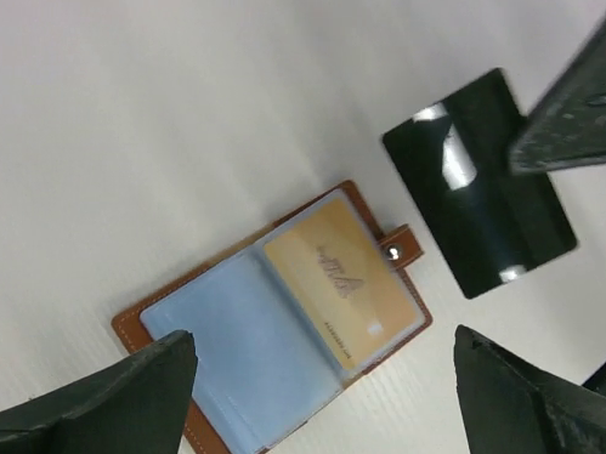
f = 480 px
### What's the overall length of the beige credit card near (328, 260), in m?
Roughly 0.090 m.

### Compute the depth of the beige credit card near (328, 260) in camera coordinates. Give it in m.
Roughly 0.269 m.

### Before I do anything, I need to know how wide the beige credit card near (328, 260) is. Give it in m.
Roughly 0.055 m.

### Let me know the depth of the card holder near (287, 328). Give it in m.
Roughly 0.260 m.

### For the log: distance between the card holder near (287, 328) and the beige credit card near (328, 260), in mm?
Roughly 45 mm.

